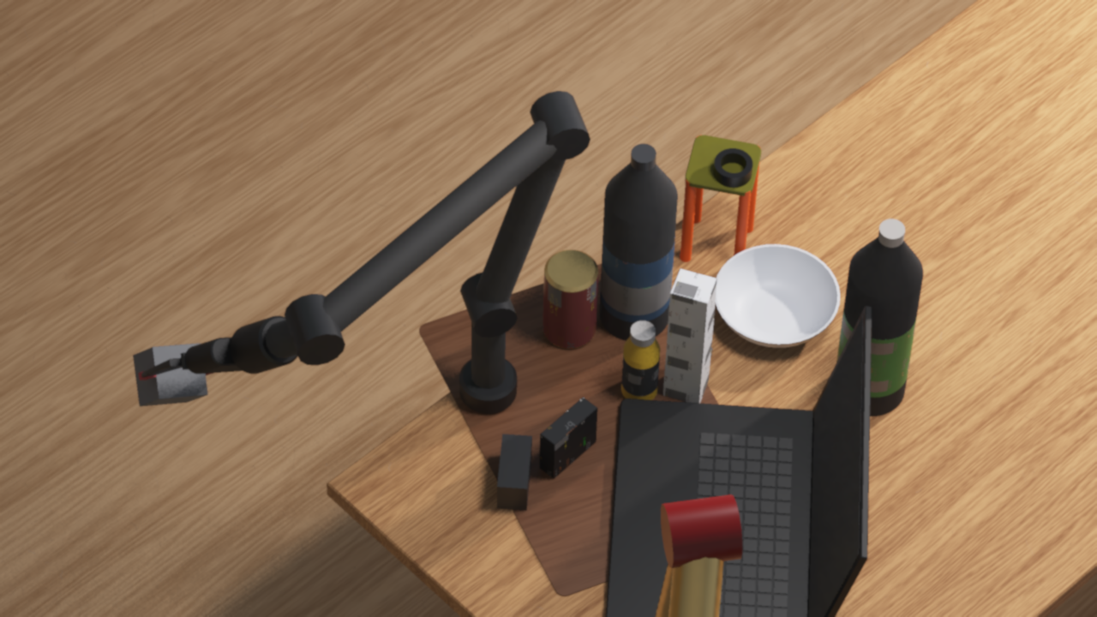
The Euclidean distance from the box seen at (x=689, y=336) to the bowl seen at (x=776, y=295) measures 24 cm.
The estimated distance from the point at (x=770, y=290) to the bottle seen at (x=641, y=362) is 26 cm.
Of the point at (x=770, y=290) and the point at (x=499, y=206), the one in front from the camera's view is the point at (x=770, y=290).
The segment joining the point at (x=920, y=508) and the point at (x=347, y=381) has a length of 116 cm.
The distance between the lens and the bottle seen at (x=641, y=362) is 440 cm.
The camera sees the point at (x=508, y=223) at a depth of 421 cm.
The vector from the point at (x=1094, y=581) to the point at (x=499, y=206) has a length of 106 cm.
